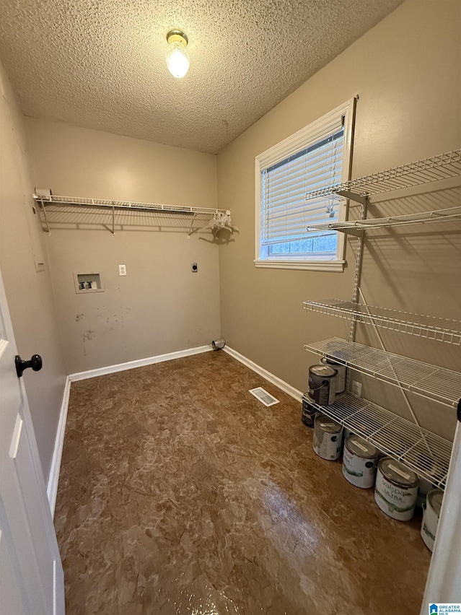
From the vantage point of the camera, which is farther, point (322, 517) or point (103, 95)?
point (103, 95)

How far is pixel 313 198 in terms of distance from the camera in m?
1.86

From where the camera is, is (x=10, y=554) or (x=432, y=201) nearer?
(x=10, y=554)

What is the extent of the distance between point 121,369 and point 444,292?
3027 millimetres

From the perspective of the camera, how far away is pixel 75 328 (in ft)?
8.51

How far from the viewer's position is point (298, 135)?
6.28 feet

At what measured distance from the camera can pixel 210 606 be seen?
36.9 inches

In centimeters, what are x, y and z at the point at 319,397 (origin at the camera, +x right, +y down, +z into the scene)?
(59, 60, 159)

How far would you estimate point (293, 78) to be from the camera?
1773 millimetres

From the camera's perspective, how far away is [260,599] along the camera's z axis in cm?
95

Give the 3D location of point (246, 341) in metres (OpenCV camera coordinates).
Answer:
(0.20, 0.42, 2.93)

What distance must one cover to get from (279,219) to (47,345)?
7.24 feet

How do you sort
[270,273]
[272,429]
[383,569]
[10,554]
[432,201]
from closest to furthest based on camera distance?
[10,554] < [383,569] < [432,201] < [272,429] < [270,273]

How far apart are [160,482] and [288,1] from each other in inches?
108

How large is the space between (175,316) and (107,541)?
224 centimetres

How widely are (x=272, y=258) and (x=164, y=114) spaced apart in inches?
64.3

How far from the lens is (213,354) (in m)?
3.29

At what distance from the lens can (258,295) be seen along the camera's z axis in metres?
2.61

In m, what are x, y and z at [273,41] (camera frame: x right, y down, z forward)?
(0.26, -1.61, 1.46)

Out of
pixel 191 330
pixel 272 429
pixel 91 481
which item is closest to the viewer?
pixel 91 481

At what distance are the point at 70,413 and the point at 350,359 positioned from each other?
230 centimetres

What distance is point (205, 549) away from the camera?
3.66 ft

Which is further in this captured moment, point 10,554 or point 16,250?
point 16,250
